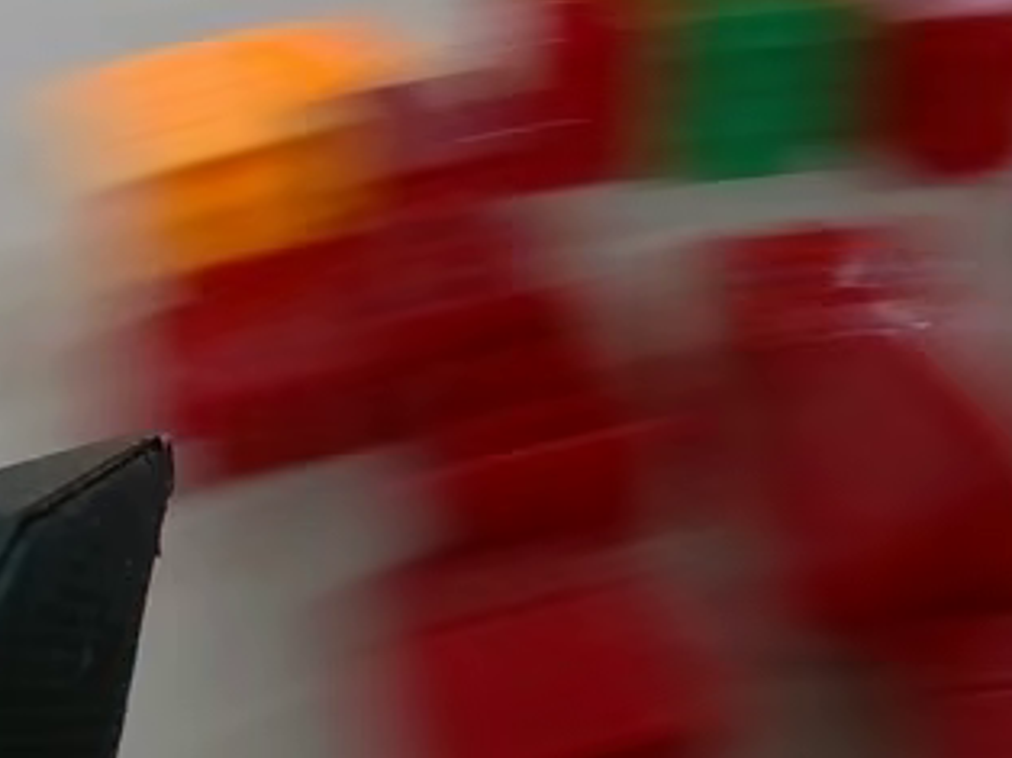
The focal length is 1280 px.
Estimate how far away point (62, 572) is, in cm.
7.9
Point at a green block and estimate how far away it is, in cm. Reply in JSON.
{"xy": [759, 33], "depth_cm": 20.2}
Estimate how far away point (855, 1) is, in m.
0.199
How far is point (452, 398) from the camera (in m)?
0.151
